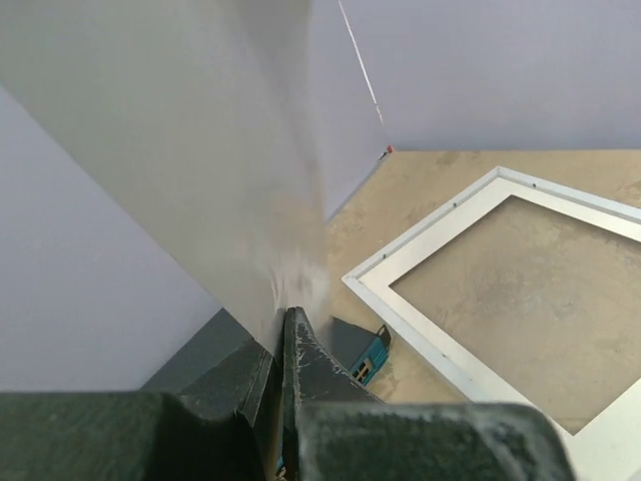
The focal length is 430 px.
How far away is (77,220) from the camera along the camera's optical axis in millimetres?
559

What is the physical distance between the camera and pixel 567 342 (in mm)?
490

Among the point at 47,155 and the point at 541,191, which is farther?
the point at 541,191

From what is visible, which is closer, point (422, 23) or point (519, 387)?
point (519, 387)

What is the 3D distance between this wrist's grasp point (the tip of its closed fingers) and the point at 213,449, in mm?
103

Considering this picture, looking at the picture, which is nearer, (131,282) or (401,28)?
(131,282)

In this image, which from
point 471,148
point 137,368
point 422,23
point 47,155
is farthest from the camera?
point 471,148

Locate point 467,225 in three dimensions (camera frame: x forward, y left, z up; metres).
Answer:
(0.693, -0.233, 0.023)

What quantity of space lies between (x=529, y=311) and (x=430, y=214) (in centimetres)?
24.3

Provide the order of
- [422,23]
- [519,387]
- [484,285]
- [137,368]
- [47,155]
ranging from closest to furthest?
[519,387] < [47,155] < [484,285] < [137,368] < [422,23]

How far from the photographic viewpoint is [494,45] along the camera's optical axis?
0.728 metres

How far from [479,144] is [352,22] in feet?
1.153

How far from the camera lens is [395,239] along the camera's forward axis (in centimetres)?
71.6

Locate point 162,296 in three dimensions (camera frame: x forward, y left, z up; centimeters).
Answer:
(65.9, 24.5, -8.6)

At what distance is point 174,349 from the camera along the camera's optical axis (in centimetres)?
68.7

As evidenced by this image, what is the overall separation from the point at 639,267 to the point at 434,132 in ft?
1.633

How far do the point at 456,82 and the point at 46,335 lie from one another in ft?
2.593

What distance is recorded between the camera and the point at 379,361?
0.556 meters

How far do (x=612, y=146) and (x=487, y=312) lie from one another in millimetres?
407

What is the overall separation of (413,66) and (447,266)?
42.2cm

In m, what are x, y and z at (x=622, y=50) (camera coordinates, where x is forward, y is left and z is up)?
(0.631, -0.437, 0.275)

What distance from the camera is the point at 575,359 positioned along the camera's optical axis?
1.545 feet

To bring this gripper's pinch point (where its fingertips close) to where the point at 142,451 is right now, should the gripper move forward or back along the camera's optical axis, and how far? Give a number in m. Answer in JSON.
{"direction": "back", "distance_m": 0.118}

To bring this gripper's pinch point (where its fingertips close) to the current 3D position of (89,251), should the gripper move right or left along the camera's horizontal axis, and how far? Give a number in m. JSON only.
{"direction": "left", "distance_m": 0.303}

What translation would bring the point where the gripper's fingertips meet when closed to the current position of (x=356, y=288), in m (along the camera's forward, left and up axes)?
(0.515, -0.066, -0.047)

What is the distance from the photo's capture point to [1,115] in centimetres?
48.8

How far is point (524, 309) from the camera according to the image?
0.545m
